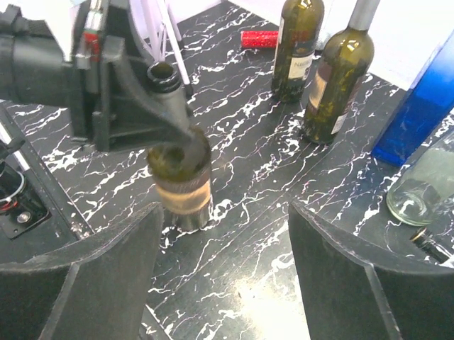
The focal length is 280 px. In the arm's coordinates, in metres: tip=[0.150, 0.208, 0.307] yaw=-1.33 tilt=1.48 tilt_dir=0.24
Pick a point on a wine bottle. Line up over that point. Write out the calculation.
Wine bottle: pixel (423, 239)
Going straight down, the gripper lands at: (230, 308)
Gap right in the picture ≈ 0.268 m
Gap up in the picture ≈ 0.077 m
Picture right, in the arm's axes = (cos(yaw), sin(yaw)) = (cos(-1.33), sin(-1.33)) = (0.238, -0.971)
Picture up, in the arm's axes = (-sin(yaw), cos(yaw)) = (0.971, 0.238)
Move = gap right * picture right + gap up * picture up = 0.268 * (0.238, -0.971) + 0.077 * (0.971, 0.238) = (0.139, -0.242) m
New position = tip + move = (0.150, 0.208) + (0.139, -0.242) = (0.289, -0.034) m
Length of the move = sqrt(0.139^2 + (-0.242)^2) = 0.279 m
Lined up before moving (within 0.02 m)? 0.279 >= 0.02, so no
